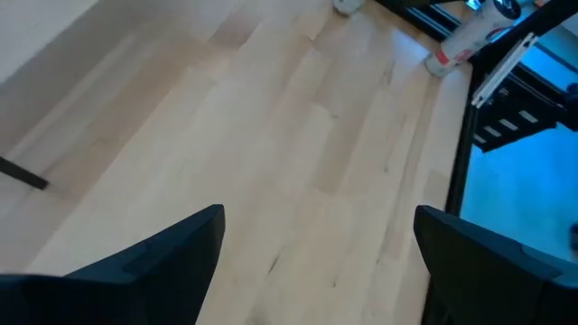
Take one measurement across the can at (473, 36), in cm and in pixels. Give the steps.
Physical size ≈ 5.2 cm
Edges: (463, 23), (481, 47)
Apparent size = √((481 - 463)² + (47 - 23)²) = 30 px
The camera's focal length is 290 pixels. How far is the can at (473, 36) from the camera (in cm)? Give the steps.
Distance = focal length · physical size / apparent size = 290 · 5.2 / 30 = 50.3 cm
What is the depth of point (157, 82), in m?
0.405
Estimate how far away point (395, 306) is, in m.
0.410
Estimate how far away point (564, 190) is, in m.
1.873
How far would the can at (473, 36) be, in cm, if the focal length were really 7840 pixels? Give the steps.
Distance = focal length · physical size / apparent size = 7840 · 5.2 / 30 = 1358.9 cm
